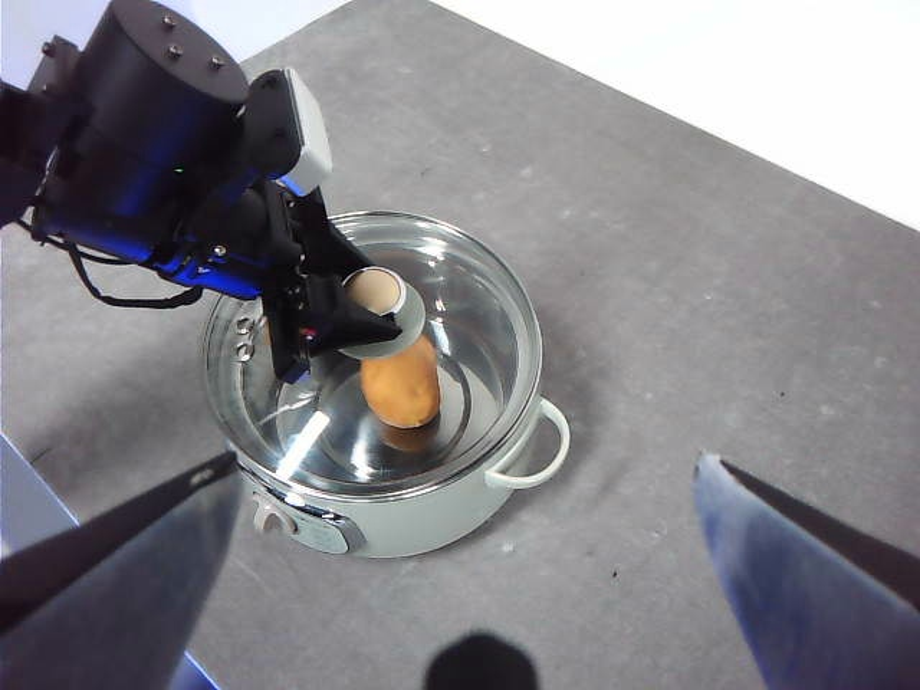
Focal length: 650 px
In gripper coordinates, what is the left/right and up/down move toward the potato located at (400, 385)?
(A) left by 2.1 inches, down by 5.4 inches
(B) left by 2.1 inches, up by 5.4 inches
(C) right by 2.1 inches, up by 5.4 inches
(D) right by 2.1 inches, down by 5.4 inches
(A) left by 2.1 inches, down by 5.4 inches
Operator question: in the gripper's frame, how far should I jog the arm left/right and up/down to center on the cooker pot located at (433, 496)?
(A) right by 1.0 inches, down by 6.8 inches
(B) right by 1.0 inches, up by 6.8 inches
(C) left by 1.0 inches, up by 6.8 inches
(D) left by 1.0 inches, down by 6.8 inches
(D) left by 1.0 inches, down by 6.8 inches
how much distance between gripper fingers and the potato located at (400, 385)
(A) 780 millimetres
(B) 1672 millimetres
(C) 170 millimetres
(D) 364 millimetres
(D) 364 millimetres
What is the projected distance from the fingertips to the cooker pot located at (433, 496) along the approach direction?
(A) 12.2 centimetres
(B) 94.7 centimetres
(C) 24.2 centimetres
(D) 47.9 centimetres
(C) 24.2 centimetres
